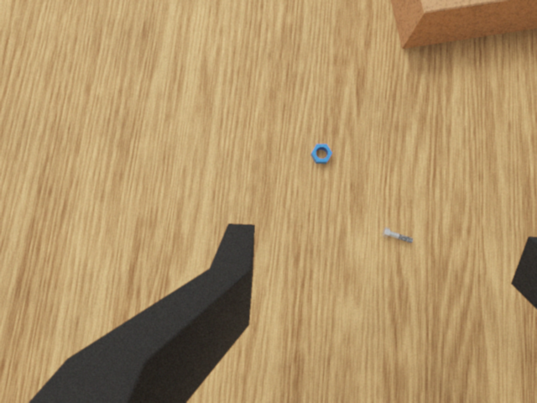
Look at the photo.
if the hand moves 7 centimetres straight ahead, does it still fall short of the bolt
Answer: Yes.
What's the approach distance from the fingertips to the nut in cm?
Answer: About 15.9 centimetres.
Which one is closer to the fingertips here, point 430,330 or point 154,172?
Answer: Point 430,330.
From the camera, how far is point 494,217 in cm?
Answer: About 25.9 centimetres.
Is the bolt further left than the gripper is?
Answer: No.
